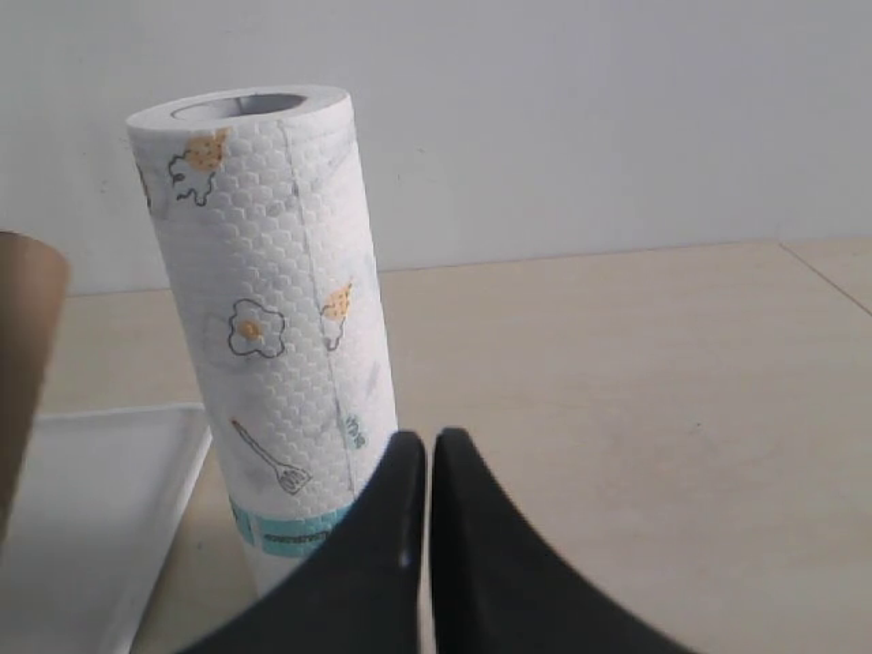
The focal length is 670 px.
Question: Suppose the embossed roll is slid to the right in the camera's view while the gripper stays still. Relative to the gripper, is the embossed roll moving away from it or toward it?
Answer: Toward it.

Question: Which side of the embossed roll is its near side to the gripper, left or right, as the camera sees it?
Answer: Right.

